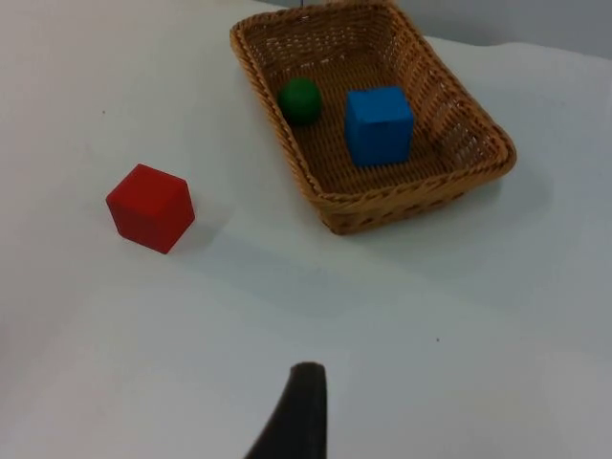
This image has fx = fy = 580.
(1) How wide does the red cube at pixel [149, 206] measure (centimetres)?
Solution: approximately 7.3 cm
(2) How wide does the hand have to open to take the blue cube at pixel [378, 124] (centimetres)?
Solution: approximately 6.5 cm
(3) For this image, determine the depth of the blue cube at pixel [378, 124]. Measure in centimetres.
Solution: approximately 51.0 cm
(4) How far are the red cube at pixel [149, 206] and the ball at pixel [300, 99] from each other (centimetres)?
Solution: approximately 18.7 cm
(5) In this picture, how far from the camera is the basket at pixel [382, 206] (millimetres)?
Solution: approximately 456 mm
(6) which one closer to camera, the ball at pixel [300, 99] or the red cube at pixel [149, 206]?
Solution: the red cube
